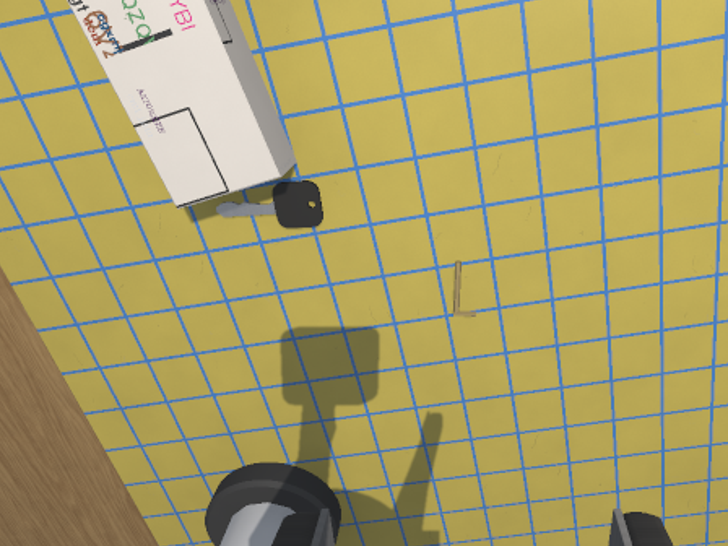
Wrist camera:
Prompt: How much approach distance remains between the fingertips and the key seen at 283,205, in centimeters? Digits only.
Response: 23.2

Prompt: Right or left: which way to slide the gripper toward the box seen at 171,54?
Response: left

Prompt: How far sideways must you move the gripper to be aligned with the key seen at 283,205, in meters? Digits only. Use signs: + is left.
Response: 0.097

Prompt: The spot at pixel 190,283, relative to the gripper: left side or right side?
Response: left

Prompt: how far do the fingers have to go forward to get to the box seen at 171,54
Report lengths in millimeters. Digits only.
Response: 200

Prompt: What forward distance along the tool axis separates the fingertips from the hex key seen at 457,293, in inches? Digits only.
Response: 9.2

